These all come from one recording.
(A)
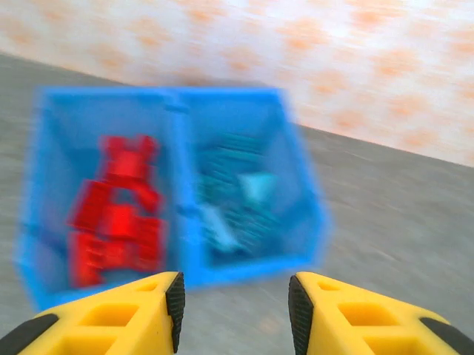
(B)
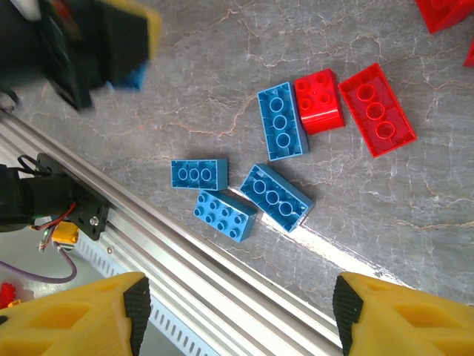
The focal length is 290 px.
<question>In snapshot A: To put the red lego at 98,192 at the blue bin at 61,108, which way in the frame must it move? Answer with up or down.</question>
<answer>up</answer>
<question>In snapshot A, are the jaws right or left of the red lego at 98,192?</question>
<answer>right</answer>
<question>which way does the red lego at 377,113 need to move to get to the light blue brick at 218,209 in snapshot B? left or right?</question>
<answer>left</answer>
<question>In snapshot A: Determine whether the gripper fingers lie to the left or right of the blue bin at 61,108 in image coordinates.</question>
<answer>right</answer>
